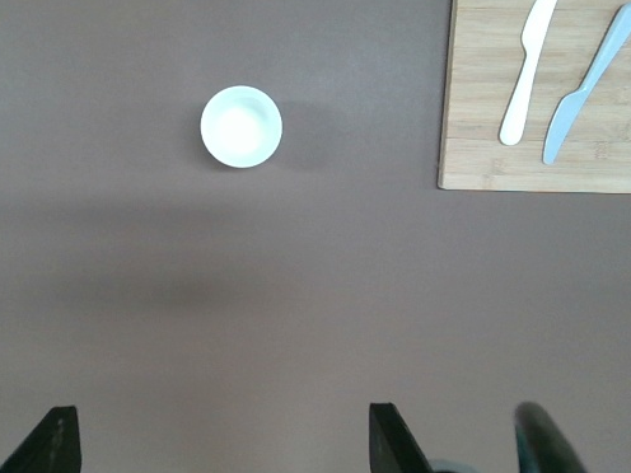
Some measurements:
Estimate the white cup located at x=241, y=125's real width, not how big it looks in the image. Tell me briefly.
Somewhere near 3.0 in.

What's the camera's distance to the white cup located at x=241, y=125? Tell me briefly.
Somewhere near 18.7 in.

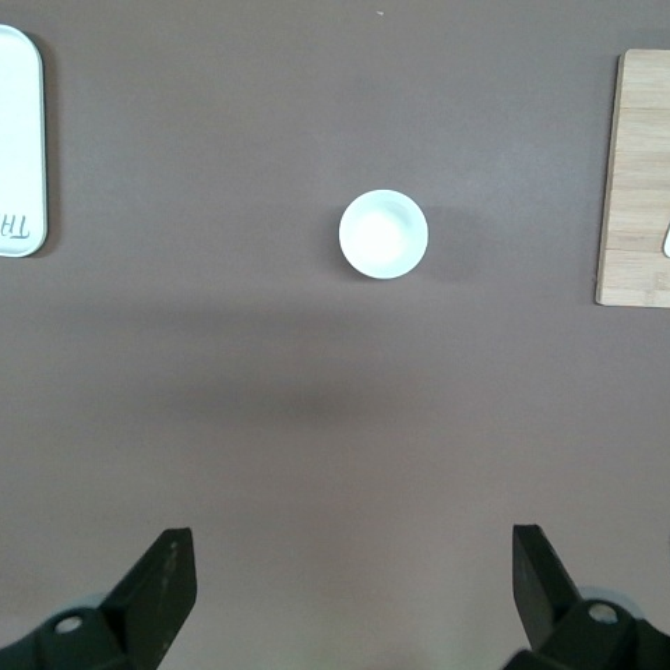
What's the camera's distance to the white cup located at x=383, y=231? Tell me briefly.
Somewhere near 18.8 in.

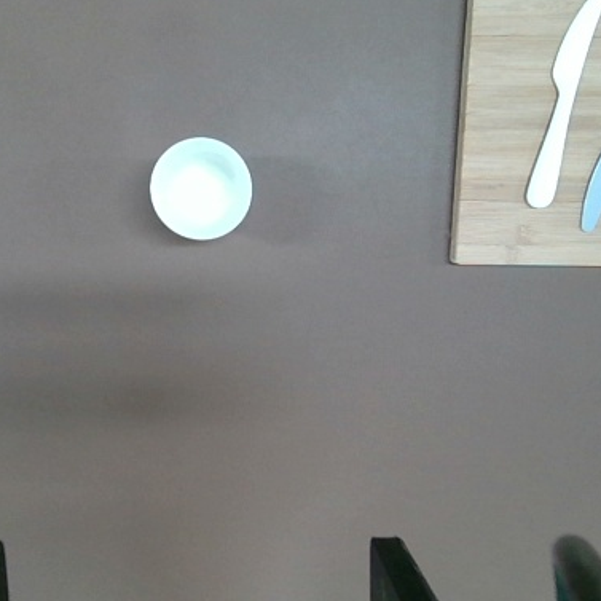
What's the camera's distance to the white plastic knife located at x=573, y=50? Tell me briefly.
Somewhere near 19.5 in.

